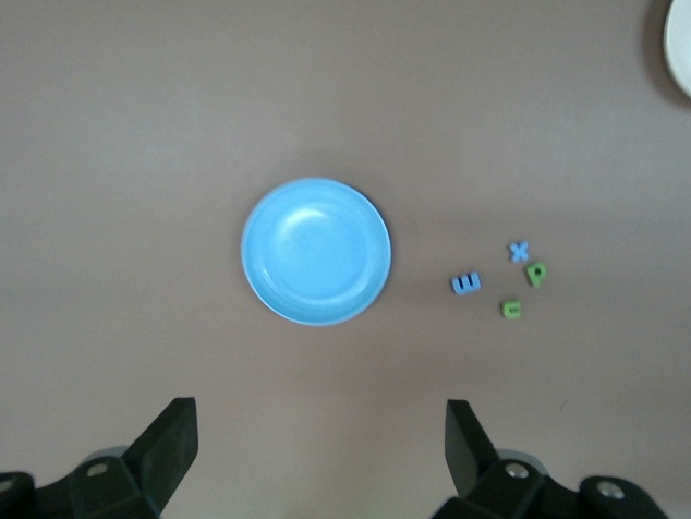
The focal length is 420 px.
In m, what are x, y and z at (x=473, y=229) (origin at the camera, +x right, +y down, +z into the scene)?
(0.180, -0.042, 0.592)

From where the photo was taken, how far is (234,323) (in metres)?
0.614

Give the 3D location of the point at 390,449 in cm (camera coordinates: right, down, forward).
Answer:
(7.1, 29.7, 65.3)

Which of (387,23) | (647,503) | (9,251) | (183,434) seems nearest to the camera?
(647,503)

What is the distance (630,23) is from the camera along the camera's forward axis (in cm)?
54.6

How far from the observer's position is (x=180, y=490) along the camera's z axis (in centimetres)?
66.4

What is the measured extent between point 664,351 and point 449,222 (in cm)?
38.8

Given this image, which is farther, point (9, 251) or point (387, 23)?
point (9, 251)

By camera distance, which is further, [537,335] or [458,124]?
[537,335]

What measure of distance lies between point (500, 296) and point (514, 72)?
305 millimetres

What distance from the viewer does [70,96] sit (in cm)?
55.6

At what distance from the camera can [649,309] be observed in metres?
0.615

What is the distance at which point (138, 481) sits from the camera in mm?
112

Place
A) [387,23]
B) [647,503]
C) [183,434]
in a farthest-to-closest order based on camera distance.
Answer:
[387,23], [183,434], [647,503]

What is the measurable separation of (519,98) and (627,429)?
0.533m

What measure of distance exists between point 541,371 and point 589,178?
289 millimetres

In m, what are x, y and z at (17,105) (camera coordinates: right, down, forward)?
(-0.432, -0.203, 0.558)

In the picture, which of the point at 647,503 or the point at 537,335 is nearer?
the point at 647,503

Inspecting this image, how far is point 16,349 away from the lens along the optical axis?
61.8 cm

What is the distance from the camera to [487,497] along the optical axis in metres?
0.094

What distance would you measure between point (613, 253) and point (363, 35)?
1.511 feet

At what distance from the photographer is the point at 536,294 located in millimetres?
609

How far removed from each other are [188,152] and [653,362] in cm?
74.6
